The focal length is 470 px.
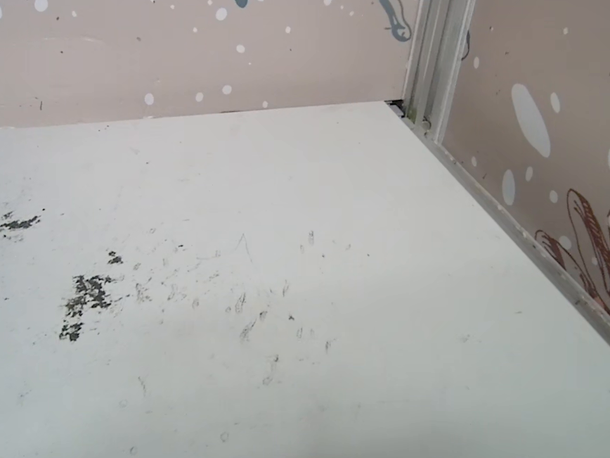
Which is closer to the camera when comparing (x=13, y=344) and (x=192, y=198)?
(x=13, y=344)

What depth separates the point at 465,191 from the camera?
386mm

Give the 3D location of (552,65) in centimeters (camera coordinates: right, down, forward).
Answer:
(18.4, -11.5, 36.7)

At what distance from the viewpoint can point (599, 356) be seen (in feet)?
0.886

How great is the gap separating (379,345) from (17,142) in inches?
13.40

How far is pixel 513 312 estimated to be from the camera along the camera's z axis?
0.953 ft

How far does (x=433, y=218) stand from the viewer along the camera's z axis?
0.355 m

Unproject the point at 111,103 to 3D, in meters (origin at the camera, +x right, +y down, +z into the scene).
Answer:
(-0.195, -0.117, 0.459)

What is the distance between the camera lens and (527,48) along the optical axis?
15.47 inches

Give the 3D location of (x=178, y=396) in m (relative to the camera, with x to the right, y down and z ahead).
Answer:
(-0.062, 0.076, 0.228)

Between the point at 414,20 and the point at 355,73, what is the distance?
2.98 inches

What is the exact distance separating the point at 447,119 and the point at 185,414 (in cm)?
41.4

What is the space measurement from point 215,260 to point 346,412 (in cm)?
12.3

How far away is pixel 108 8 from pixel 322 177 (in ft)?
0.805

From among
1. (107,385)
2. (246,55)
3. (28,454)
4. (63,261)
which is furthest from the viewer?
(246,55)

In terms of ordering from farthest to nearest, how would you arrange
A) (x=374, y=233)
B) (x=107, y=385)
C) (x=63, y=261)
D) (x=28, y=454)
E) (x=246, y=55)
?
(x=246, y=55), (x=374, y=233), (x=63, y=261), (x=107, y=385), (x=28, y=454)

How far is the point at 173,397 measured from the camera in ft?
0.746

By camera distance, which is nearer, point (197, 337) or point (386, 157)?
point (197, 337)

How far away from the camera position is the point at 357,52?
1.652 ft

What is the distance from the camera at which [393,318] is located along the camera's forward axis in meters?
0.279

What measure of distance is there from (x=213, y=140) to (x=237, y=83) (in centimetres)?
9.6

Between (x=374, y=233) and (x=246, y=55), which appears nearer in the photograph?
(x=374, y=233)

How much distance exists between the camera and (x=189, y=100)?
48.0 centimetres
